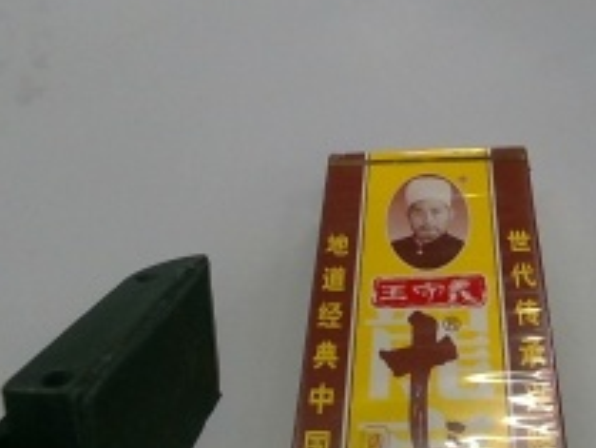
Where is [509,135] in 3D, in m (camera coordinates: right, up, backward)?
(0.074, 0.031, -0.209)

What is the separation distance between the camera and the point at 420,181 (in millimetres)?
173

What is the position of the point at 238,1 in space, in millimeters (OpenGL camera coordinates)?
(-26, 101, -294)

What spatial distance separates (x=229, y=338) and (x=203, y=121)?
9.7 cm

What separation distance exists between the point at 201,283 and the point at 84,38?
9.17 inches

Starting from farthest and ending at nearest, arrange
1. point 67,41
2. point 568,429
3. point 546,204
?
point 67,41 → point 546,204 → point 568,429

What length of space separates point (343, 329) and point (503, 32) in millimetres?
159

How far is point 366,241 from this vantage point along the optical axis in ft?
0.534

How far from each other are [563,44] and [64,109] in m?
0.199

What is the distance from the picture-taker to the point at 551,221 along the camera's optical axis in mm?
182

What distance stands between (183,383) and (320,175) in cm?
13.3

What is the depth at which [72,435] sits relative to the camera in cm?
6.6

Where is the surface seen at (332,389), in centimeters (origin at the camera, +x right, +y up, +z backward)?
(0.8, -3.7, -13.8)

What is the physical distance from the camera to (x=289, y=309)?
0.182 m

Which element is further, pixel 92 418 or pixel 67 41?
pixel 67 41

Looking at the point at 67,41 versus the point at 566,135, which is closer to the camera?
the point at 566,135

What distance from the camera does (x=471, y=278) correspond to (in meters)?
0.149

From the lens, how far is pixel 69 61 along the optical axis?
0.939 feet

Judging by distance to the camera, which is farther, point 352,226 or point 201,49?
point 201,49

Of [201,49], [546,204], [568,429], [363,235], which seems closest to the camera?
[568,429]

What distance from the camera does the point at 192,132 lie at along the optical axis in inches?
9.48

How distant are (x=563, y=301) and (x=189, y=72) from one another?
0.576 feet

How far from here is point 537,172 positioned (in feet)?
0.642
